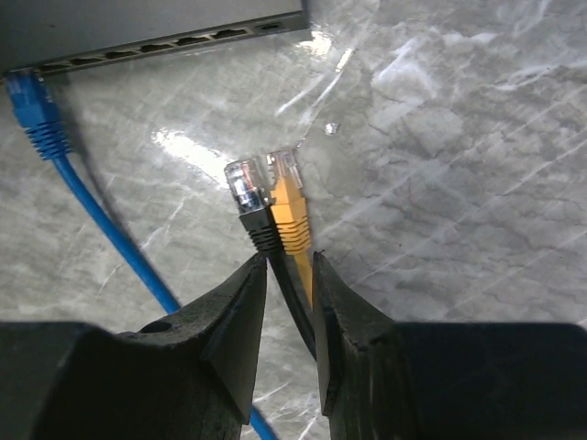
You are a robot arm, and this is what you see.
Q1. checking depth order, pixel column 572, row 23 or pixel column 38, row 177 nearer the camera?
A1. Pixel column 572, row 23.

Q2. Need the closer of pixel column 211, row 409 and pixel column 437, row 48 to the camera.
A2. Pixel column 211, row 409.

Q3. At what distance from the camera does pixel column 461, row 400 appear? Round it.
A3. 3 centimeters.

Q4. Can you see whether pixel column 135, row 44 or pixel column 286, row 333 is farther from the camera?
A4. Pixel column 286, row 333.

